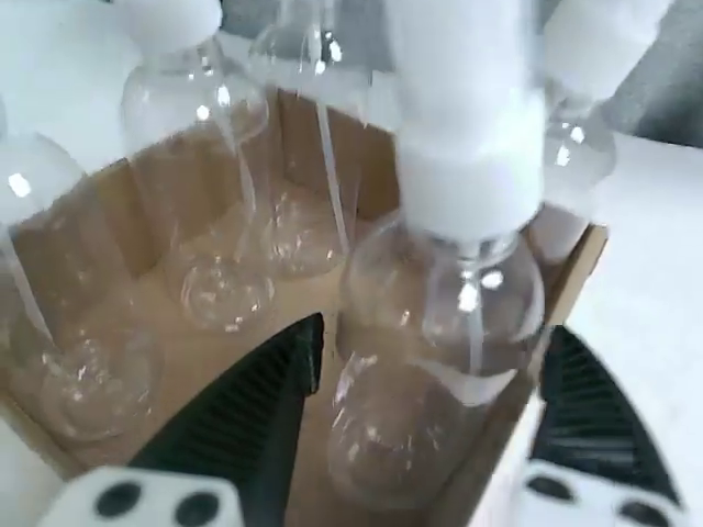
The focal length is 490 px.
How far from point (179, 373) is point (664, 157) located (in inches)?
12.81

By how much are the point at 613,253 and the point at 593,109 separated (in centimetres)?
16.1

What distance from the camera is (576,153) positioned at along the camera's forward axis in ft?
0.436

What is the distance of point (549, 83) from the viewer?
122mm

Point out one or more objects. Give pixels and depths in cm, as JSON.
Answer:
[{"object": "box", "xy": [573, 270], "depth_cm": 16.1}]

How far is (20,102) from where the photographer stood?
286 millimetres

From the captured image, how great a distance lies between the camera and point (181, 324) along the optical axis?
0.643 ft

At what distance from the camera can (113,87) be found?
0.310m

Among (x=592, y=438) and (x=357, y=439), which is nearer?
(x=592, y=438)

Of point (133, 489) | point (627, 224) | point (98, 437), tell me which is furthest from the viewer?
point (627, 224)

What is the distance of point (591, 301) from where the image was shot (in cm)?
23.8

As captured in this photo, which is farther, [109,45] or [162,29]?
[109,45]

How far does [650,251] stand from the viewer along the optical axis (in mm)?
269

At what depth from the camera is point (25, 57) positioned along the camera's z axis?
1.050ft

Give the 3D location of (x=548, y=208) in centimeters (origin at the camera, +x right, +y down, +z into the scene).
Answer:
(5.6, -1.7, 14.9)

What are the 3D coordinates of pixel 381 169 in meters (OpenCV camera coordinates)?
(0.008, -0.041, 0.217)

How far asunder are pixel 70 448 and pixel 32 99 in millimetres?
227

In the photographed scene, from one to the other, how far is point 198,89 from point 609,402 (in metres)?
0.125
